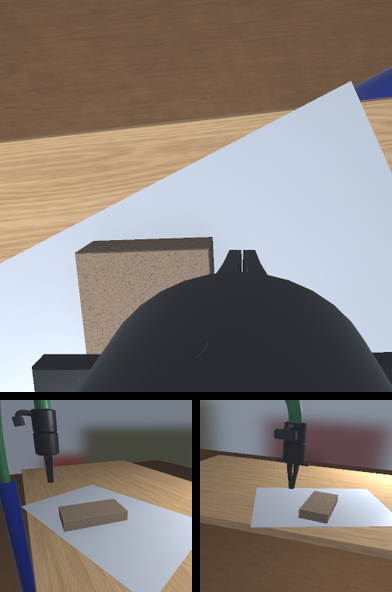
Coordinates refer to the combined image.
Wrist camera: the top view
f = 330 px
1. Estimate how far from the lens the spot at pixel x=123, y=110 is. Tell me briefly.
Approximately 1.196 m.
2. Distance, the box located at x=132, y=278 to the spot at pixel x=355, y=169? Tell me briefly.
~0.199 m
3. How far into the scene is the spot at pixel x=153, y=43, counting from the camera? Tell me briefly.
I'd say 1.147 m.
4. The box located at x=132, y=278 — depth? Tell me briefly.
About 0.262 m.
